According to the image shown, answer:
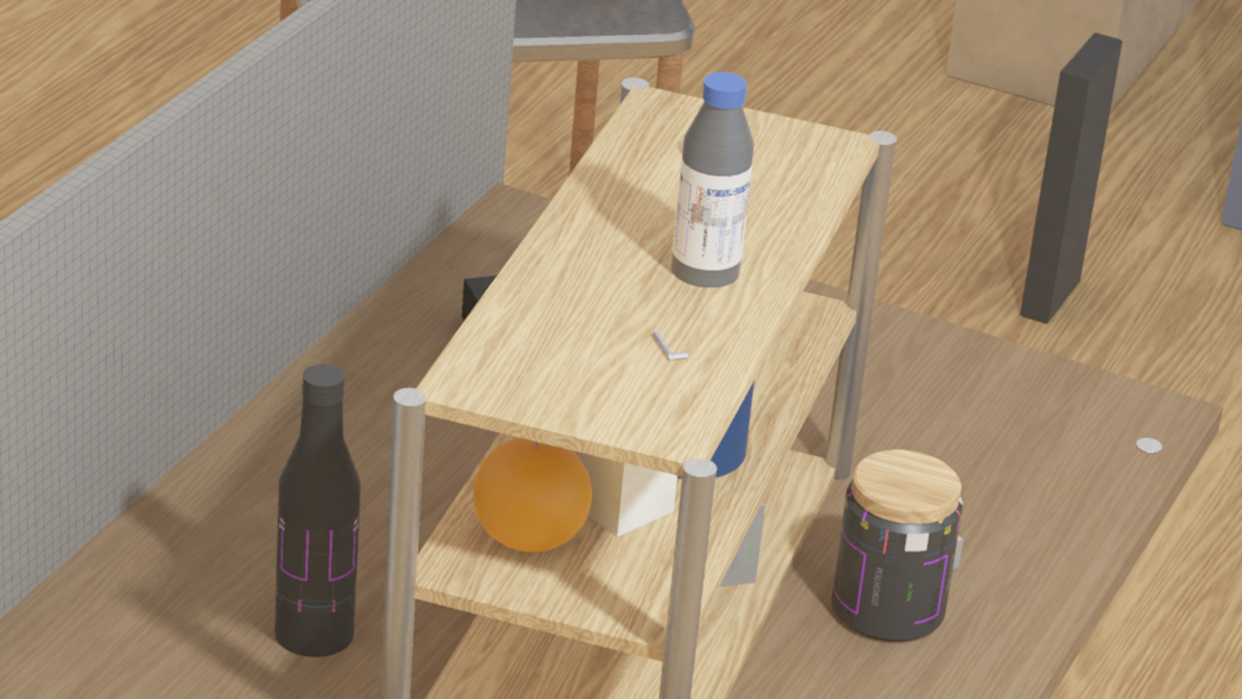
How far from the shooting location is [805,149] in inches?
99.94

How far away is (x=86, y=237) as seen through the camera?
2424 millimetres

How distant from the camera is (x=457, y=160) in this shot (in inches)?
118.20

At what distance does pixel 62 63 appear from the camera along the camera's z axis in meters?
4.53

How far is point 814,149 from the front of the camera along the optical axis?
2.54m

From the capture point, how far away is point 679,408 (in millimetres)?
2213

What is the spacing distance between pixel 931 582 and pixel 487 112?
747 mm

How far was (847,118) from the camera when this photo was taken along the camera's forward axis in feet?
15.01

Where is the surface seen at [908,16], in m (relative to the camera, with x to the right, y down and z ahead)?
(0.425, -0.491, 4.866)

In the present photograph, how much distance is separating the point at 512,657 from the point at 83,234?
1.465ft

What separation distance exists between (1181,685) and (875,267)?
1077mm

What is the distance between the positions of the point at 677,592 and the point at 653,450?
0.10 meters

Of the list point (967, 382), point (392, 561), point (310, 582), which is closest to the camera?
point (392, 561)

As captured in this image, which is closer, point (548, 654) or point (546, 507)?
point (546, 507)

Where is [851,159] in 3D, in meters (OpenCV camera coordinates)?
(0.177, -0.146, 2.531)

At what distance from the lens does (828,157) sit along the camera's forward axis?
8.303 feet

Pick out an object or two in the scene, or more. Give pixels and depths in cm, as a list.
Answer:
- coin (1149, 446): 280.0 cm
- jar (897, 546): 248.4 cm

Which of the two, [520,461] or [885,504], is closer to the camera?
[520,461]
